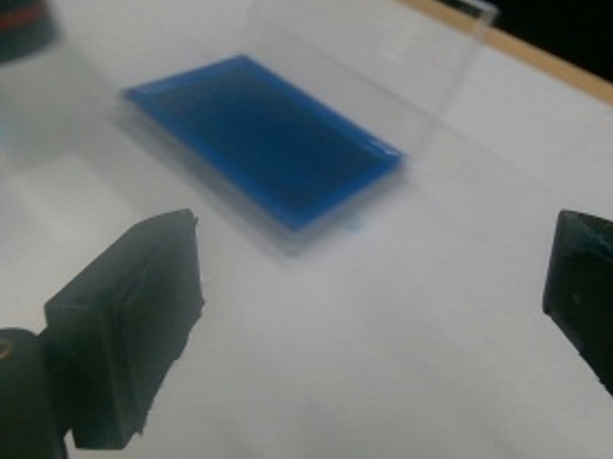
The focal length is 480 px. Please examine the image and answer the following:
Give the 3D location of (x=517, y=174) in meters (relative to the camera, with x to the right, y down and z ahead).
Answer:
(0.128, -0.033, 0.281)

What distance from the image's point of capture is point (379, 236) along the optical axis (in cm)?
23.0

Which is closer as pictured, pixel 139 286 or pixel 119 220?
pixel 139 286

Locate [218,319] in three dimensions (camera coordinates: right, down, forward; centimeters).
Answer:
(-3.4, 3.5, 18.8)

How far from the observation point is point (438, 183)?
0.871 feet

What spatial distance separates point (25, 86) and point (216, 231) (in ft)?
0.512

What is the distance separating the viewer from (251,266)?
208mm

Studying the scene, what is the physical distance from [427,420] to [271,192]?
0.116m

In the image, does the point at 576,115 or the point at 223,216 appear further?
the point at 576,115

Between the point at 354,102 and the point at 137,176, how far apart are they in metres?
0.130

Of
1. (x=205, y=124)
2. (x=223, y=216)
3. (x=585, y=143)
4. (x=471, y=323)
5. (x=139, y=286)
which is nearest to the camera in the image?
(x=139, y=286)

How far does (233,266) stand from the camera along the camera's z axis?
8.14 inches

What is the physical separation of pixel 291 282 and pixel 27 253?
0.107 meters

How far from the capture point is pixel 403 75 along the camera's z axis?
0.255 meters

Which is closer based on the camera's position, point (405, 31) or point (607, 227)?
point (607, 227)

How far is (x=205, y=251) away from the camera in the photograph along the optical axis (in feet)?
0.692

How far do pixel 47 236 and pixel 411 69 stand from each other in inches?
7.56

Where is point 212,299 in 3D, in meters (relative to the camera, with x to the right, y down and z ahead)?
(-0.037, 0.028, 0.194)

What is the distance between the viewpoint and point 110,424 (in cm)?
6.7

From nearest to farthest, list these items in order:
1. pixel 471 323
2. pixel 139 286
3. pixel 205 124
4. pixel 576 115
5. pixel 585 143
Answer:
pixel 139 286 < pixel 471 323 < pixel 205 124 < pixel 585 143 < pixel 576 115

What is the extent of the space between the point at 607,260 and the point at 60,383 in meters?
0.085

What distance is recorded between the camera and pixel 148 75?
0.994 feet

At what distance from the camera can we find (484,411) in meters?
0.173
